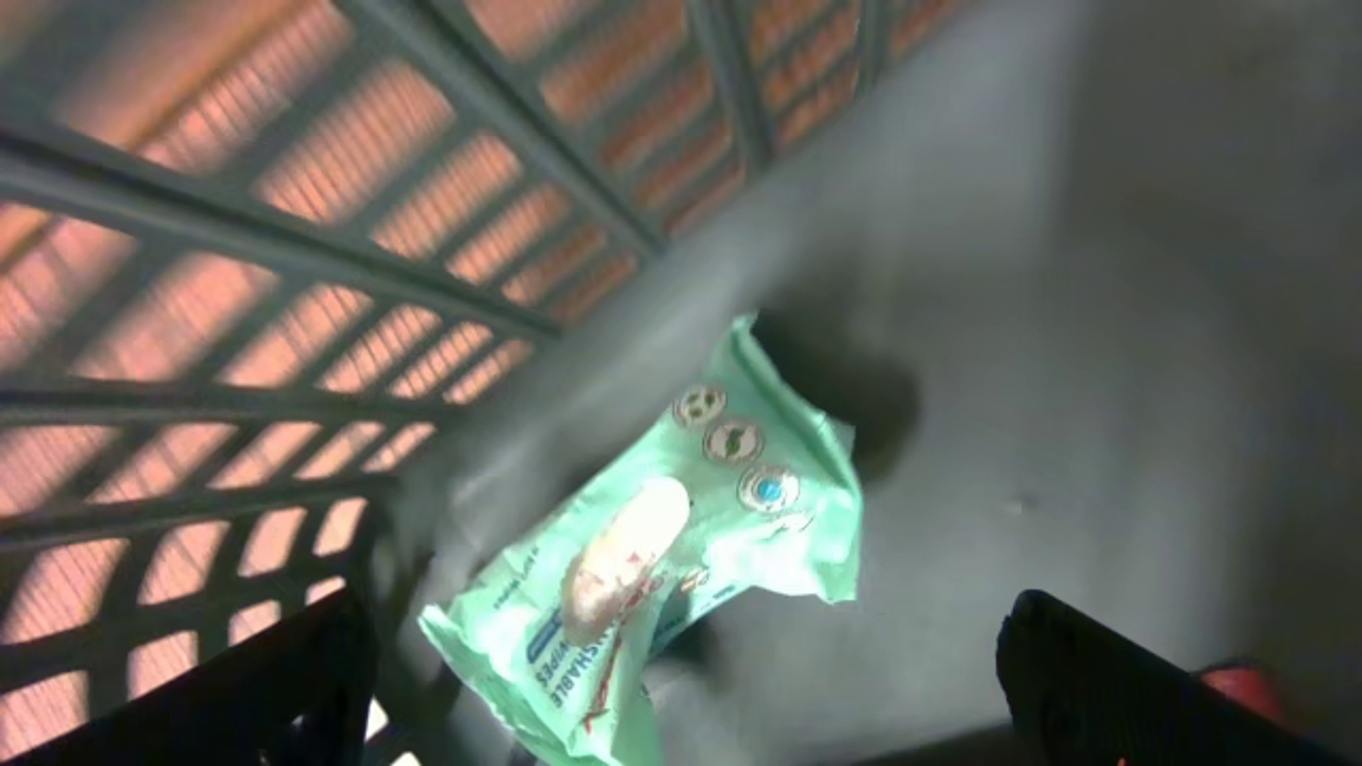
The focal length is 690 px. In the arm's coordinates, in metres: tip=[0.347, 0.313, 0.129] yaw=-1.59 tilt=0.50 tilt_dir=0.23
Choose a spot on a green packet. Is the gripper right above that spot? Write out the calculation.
Green packet: pixel (716, 513)
Spot straight below the gripper: (722, 533)
Gap right in the image ~ -0.001 m
Gap up in the image ~ 0.005 m
Image right, in the arm's axes = (cos(yaw), sin(yaw)) = (cos(-1.59), sin(-1.59)) = (-0.019, -1.000)
Image up, in the arm's axes = (-sin(yaw), cos(yaw)) = (1.000, -0.019)
Move = gap right * image right + gap up * image up = -0.001 * (-0.019, -1.000) + 0.005 * (1.000, -0.019) = (0.005, 0.001) m
New position = tip + move = (0.347, 0.313) + (0.005, 0.001) = (0.352, 0.314) m
Length of the move = sqrt(0.005**2 + 0.001**2) = 0.005 m
Lined up (within 0.02 m)? 0.005 < 0.02, so yes
